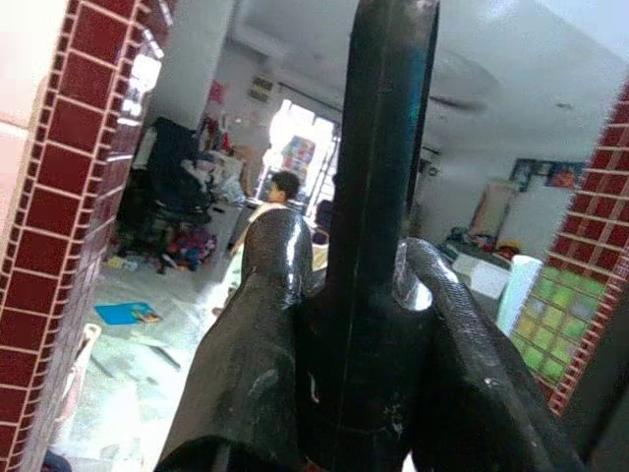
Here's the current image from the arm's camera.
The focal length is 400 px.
Estimate the distance from the camera to the point at 45,118. Give it in inches. Spell it out. Answer: sixteen inches
What's farther from the viewpoint: the point at 75,285 or the point at 42,112? Answer: the point at 75,285
Range to the point at 15,264 in inches? Spell it out. Answer: seventeen inches
When you look at this picture and think about how far things are from the camera, which would you say is nearer, the point at 593,310 or the point at 75,192? Answer: the point at 75,192
Give the depth of the point at 15,265 relative to the camera. Give it in inches. Spell it out. Answer: seventeen inches
Distance from the point at 593,310 to the point at 75,285 in inches? Spell it out. Answer: thirty-four inches
